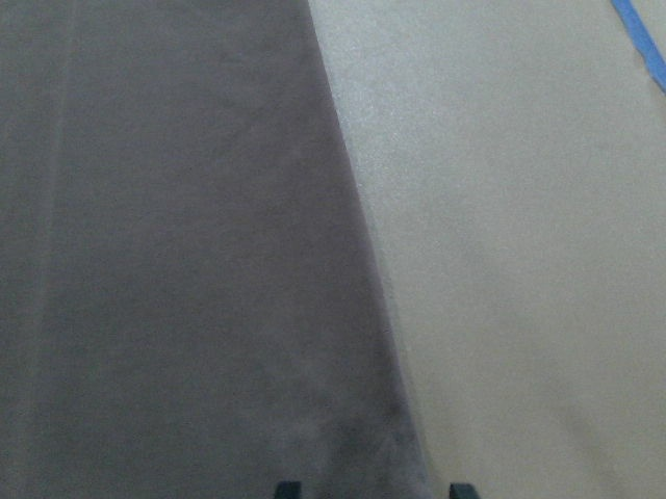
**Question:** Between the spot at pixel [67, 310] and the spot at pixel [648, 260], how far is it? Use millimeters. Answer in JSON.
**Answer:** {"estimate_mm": 229}

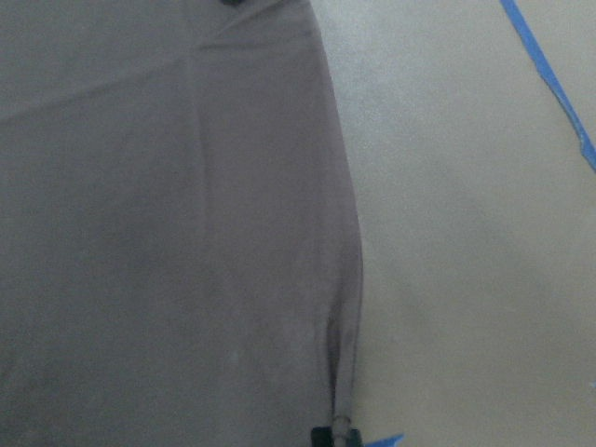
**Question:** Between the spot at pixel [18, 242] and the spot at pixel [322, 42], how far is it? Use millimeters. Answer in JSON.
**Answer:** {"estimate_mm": 279}

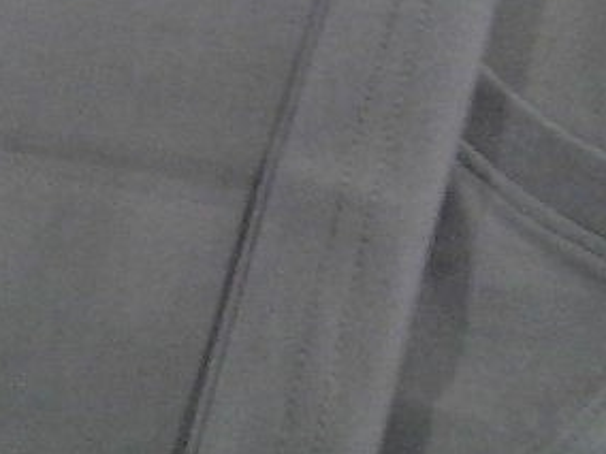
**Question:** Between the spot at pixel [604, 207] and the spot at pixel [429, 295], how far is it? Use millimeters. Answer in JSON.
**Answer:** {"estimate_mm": 41}

